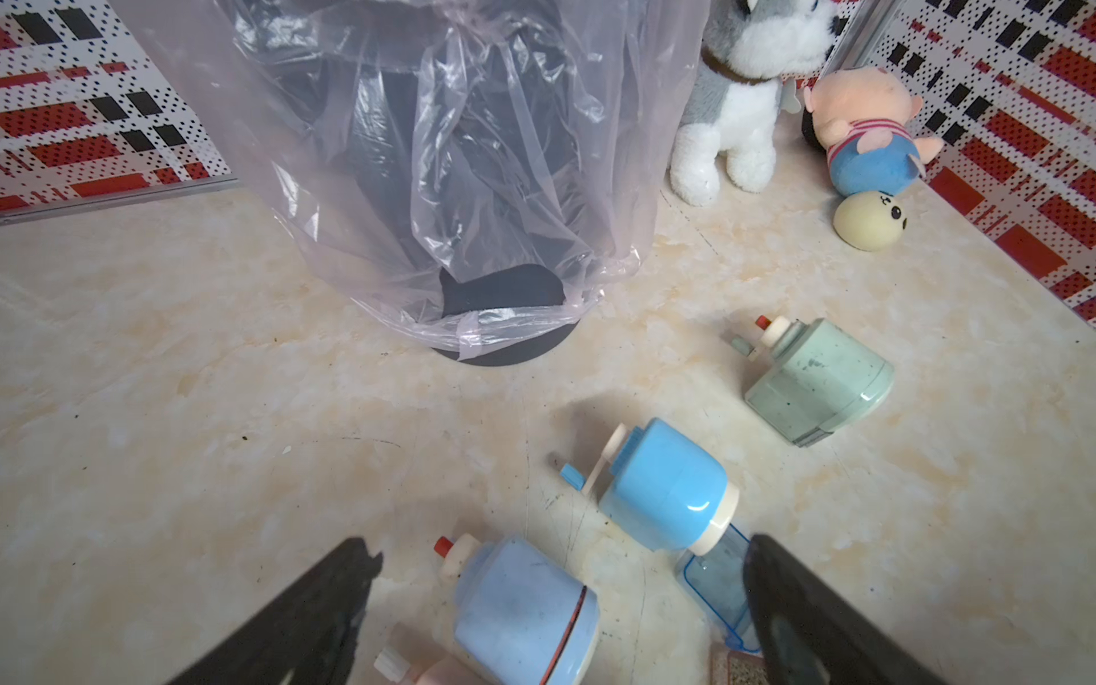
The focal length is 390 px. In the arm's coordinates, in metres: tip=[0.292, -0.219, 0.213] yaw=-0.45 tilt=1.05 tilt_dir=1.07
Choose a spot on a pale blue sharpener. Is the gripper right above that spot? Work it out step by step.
Pale blue sharpener: at (671, 495)
Spot straight below the gripper: (535, 582)
Offset right in the picture ≈ 0.079 m
Offset up in the picture ≈ 0.041 m
Picture right, in the arm's axes = (cos(yaw), sin(yaw)) = (cos(-0.45), sin(-0.45)) = (0.900, -0.435)
Picture up, in the arm's axes = (-sin(yaw), cos(yaw)) = (0.435, 0.900)
Move = offset right * picture right + offset up * picture up = 0.079 * (0.900, -0.435) + 0.041 * (0.435, 0.900) = (0.089, 0.003) m
Target = tip + move = (0.292, -0.219) + (0.089, 0.003) = (0.381, -0.216) m
Length of the move = sqrt(0.089^2 + 0.003^2) = 0.089 m
Lined up (within 0.02 m)? 0.089 >= 0.02, so no
